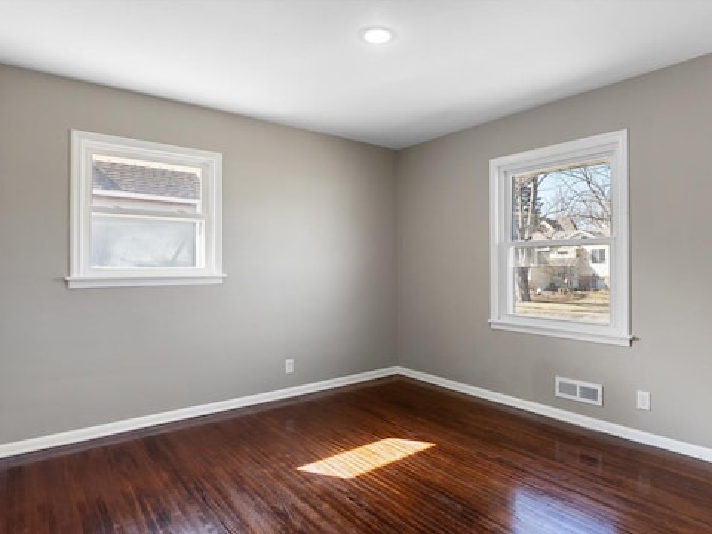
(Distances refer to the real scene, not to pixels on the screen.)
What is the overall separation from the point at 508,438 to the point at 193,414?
248 cm

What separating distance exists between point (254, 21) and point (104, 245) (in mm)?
2016

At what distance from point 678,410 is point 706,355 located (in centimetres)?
41

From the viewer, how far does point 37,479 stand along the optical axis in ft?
9.14

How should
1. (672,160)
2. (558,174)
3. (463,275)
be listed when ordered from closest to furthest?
(672,160), (558,174), (463,275)

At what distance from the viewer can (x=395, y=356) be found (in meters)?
5.26

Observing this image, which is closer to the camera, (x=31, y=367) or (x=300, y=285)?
(x=31, y=367)

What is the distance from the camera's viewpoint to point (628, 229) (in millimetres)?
3180

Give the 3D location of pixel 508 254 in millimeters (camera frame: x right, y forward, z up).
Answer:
(1374, 4101, 114)

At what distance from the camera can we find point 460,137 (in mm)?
4473

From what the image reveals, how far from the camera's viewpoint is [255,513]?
7.79 feet

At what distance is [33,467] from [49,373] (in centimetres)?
62

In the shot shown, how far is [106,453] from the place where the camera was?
3150 millimetres

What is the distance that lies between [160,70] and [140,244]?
1.29 meters

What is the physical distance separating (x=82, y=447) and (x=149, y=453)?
504 millimetres

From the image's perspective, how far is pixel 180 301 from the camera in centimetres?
381

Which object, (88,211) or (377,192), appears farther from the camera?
(377,192)

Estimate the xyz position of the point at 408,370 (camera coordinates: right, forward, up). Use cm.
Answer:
(59, 511, -114)

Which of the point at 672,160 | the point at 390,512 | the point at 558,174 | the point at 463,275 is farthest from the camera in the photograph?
the point at 463,275

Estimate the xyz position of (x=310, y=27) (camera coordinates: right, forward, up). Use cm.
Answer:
(-25, 259, 133)

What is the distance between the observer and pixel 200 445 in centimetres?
325

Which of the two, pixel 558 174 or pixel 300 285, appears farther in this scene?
pixel 300 285

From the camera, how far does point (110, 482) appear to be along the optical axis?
2.73 meters
